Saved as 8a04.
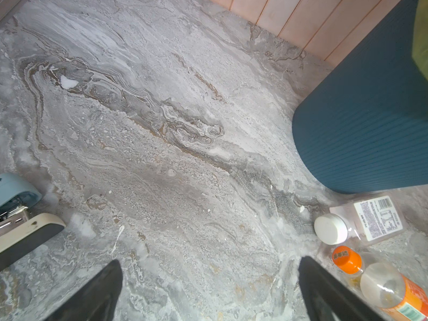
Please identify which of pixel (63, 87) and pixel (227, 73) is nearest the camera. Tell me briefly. That's pixel (63, 87).
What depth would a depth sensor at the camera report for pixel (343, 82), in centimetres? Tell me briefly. Pixel (343, 82) sits about 25.5 cm away.
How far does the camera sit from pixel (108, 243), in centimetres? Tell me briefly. Maybe 19.7 cm.
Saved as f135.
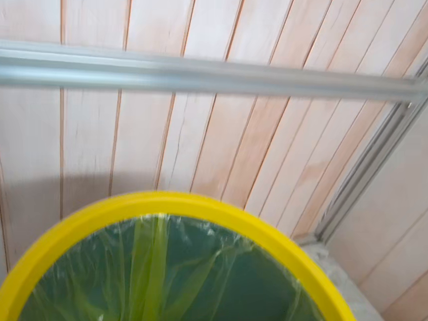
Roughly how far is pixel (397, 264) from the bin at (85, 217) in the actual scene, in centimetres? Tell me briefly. It's about 70.2 cm.
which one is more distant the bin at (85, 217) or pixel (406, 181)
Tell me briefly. Pixel (406, 181), I'd say.
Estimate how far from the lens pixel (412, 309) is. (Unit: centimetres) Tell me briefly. About 71.3 cm.
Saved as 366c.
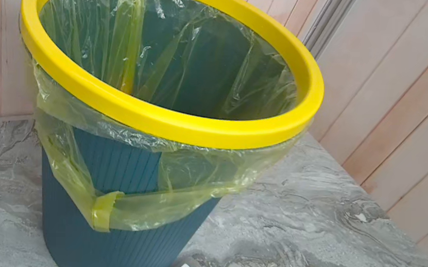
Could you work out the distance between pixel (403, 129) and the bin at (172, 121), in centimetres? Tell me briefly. 71.3 cm
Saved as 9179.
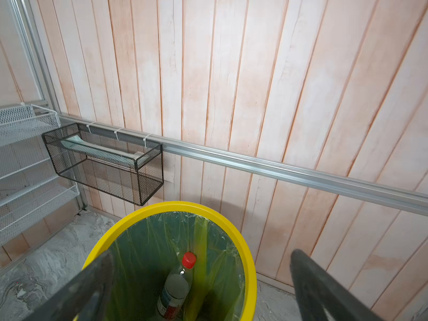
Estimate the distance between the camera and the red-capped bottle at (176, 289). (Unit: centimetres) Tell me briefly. It's 40.5 cm away.
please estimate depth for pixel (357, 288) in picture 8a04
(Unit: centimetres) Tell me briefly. Roughly 27.0 cm from the viewpoint.
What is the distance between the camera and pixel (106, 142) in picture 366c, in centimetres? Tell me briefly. 25.7 cm.
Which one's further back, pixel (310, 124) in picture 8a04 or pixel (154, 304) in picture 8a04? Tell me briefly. Looks like pixel (310, 124) in picture 8a04.
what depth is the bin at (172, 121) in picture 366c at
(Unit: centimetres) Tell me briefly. I'd say 21.7 cm.
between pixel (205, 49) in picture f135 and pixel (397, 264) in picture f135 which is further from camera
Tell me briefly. It would be pixel (397, 264) in picture f135.
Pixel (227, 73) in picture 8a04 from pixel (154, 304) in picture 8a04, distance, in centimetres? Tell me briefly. Just about 34.6 cm.
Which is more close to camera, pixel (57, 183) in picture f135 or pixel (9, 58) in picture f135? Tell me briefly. I'd say pixel (9, 58) in picture f135.
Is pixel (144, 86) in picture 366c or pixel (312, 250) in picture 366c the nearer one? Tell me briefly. The nearer one is pixel (144, 86) in picture 366c.
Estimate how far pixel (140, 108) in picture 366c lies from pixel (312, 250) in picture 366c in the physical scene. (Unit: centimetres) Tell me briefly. They're about 49.5 cm apart.
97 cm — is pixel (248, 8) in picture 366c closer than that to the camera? Yes.
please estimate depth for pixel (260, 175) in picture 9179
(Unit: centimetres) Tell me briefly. Looks like 50.1 cm.
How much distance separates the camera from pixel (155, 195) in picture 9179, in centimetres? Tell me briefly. About 65.0 cm.
